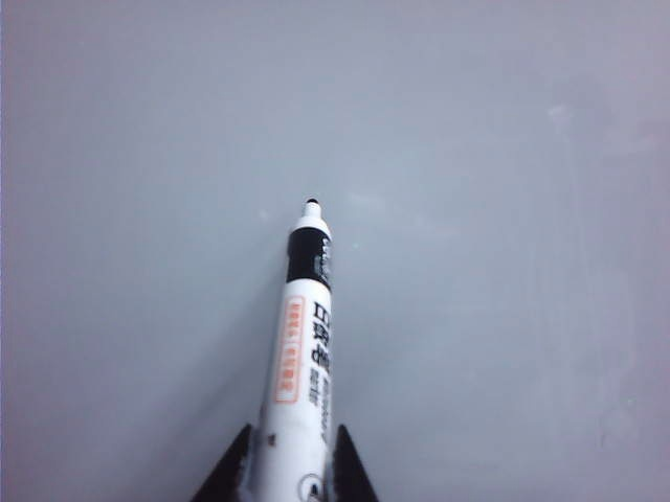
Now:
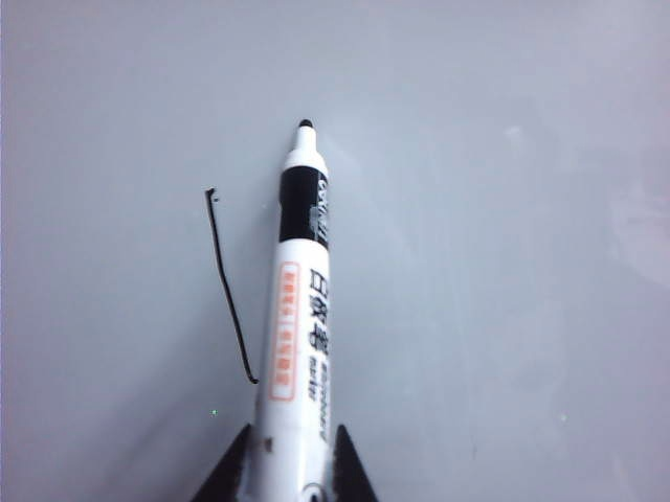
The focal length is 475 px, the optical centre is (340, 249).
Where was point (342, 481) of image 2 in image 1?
on the gripper
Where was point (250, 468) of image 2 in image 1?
on the gripper
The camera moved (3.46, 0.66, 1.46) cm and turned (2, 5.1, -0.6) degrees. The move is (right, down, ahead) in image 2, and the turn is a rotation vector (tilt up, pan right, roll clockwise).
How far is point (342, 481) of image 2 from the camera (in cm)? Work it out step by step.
Same point in image 1: it moves with the camera, so can't triangulate
Estimated depth ≈ 8.0 cm
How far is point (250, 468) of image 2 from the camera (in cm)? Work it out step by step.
Same point in image 1: it moves with the camera, so can't triangulate
Estimated depth ≈ 8.4 cm
